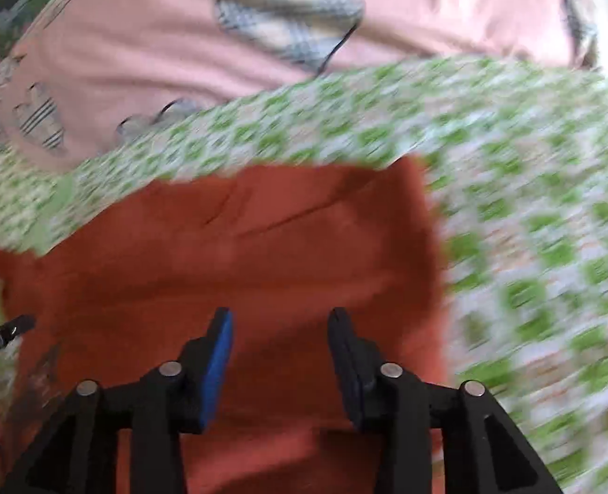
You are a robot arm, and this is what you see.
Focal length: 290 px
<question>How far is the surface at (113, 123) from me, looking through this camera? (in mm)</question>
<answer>Approx. 424 millimeters.</answer>
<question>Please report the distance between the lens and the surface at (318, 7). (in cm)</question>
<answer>Approx. 29.2 centimeters.</answer>
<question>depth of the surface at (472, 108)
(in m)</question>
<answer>Approx. 0.255 meters.</answer>
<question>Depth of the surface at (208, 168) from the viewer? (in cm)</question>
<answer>Approx. 34.0 centimeters.</answer>
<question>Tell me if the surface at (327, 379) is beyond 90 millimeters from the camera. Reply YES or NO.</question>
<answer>YES.</answer>
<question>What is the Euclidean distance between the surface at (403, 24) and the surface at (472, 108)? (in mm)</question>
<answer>Approx. 170 millimeters.</answer>
